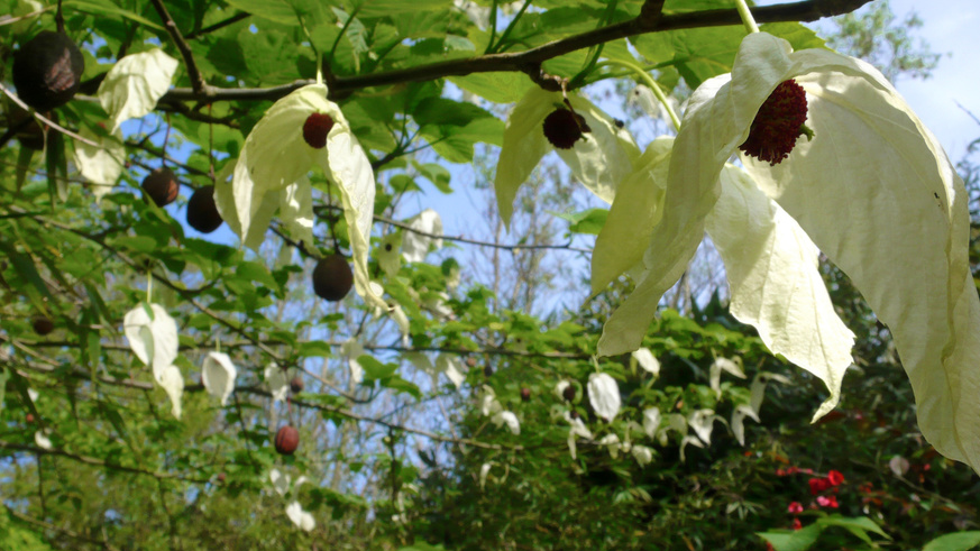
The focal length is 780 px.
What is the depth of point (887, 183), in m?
0.190
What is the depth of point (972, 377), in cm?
16.8
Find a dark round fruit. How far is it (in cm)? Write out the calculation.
Pixel: (47, 71)
Endpoints: (33, 108), (62, 34)
Apparent size = √((62 − 33)² + (108 − 34)²) = 79 px
Real size ≈ 3.7 cm
Distance from the camera = focal length × real size / apparent size = 780 × 3.7 / 79 = 36.5 cm
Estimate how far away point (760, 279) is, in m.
0.216
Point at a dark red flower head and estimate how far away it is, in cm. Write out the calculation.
Pixel: (778, 124)
Endpoints: (759, 158), (798, 84)
Apparent size = √((798 − 759)² + (158 − 84)²) = 84 px
Real size ≈ 2.2 cm
Distance from the camera = focal length × real size / apparent size = 780 × 2.2 / 84 = 20.4 cm
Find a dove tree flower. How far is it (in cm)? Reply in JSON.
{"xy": [834, 214], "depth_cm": 19.4}
